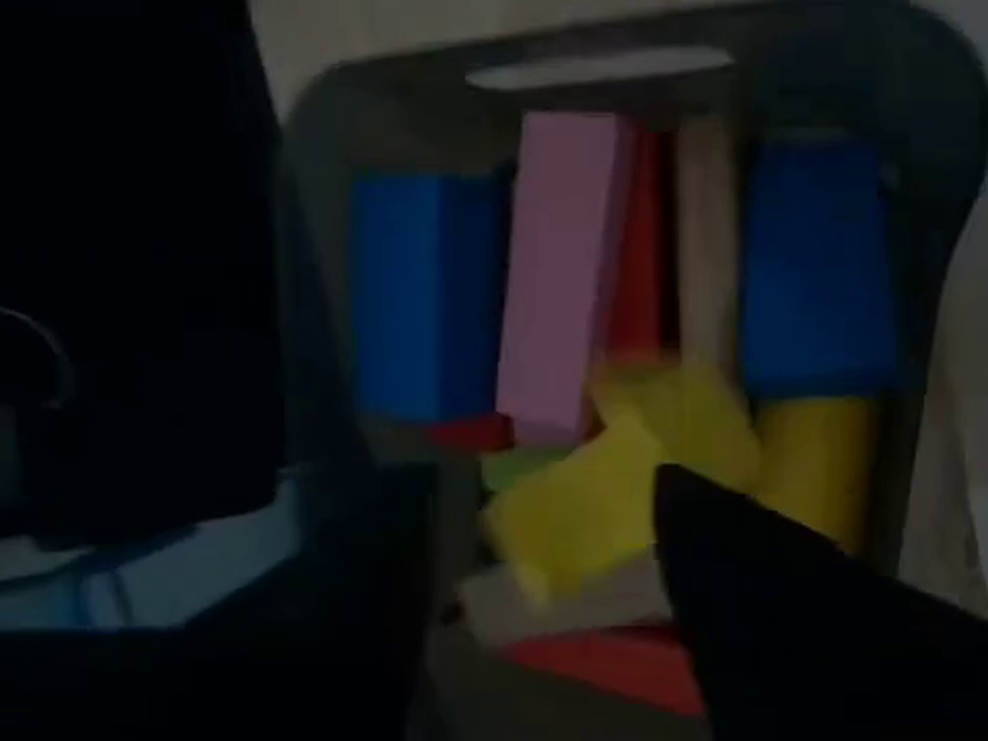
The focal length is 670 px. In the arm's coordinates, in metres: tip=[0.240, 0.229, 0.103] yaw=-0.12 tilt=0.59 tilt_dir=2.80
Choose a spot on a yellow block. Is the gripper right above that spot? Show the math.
Yellow block: at (589, 505)
Spot straight below the gripper: (654, 415)
Gap right in the image ≈ -0.012 m
Gap up in the image ≈ -0.023 m
Image right, in the arm's axes = (cos(yaw), sin(yaw)) = (cos(-0.12), sin(-0.12)) = (0.993, -0.120)
Image up, in the arm's axes = (-sin(yaw), cos(yaw)) = (0.120, 0.993)
Move = gap right * image right + gap up * image up = -0.012 * (0.993, -0.120) + (-0.023) * (0.120, 0.993) = (-0.015, -0.021) m
Target = tip + move = (0.240, 0.229) + (-0.015, -0.021) = (0.225, 0.208) m
Distance to move = sqrt((-0.015)^2 + (-0.021)^2) = 0.026 m
Lined up (within 0.02 m)? 0.026 >= 0.02, so no
